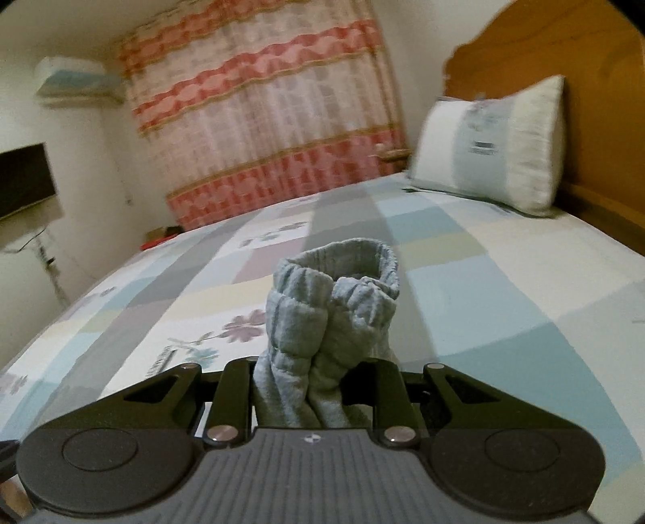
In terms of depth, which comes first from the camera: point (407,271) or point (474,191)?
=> point (407,271)
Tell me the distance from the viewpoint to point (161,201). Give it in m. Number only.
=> 2.53
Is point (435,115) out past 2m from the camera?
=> no
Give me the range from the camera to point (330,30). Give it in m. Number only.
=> 1.80
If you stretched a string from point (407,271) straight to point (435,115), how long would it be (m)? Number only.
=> 0.74
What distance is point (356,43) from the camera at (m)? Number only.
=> 1.82
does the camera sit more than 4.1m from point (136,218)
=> no
